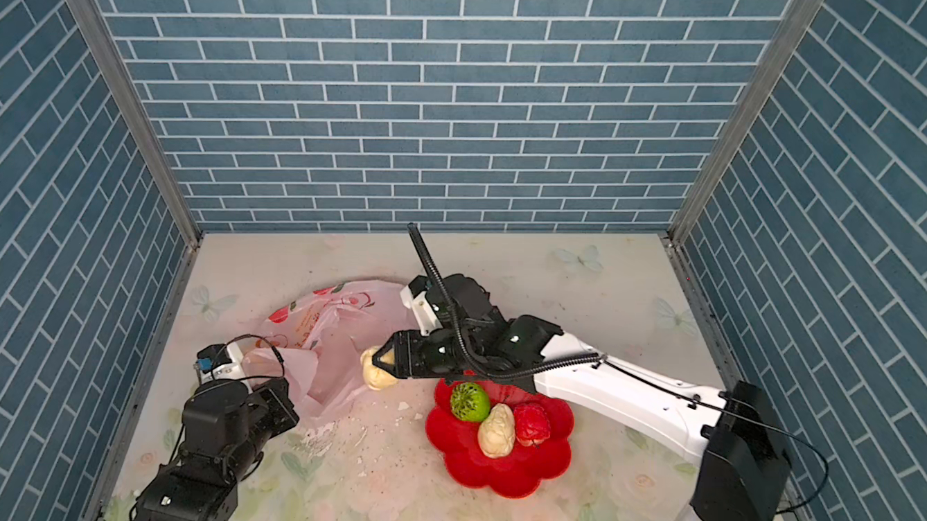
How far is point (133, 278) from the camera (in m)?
1.02
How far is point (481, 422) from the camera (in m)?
0.88
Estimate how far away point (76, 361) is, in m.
0.84
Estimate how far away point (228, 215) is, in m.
1.23
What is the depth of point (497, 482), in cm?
82.2
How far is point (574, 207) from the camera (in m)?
1.22
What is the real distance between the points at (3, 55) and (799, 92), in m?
1.25
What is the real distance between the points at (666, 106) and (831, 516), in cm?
77.3
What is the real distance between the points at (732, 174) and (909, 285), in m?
0.46
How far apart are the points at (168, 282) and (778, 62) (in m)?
1.32
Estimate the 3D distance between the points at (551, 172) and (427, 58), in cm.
38.1
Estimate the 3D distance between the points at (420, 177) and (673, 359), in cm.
65.4
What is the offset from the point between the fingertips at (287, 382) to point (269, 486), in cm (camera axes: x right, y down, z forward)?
-5.4, 19.5, 9.2
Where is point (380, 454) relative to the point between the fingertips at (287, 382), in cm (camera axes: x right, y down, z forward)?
13.2, 15.1, 12.5
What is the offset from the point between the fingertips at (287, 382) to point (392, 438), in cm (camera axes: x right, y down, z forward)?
15.1, 13.1, 14.9
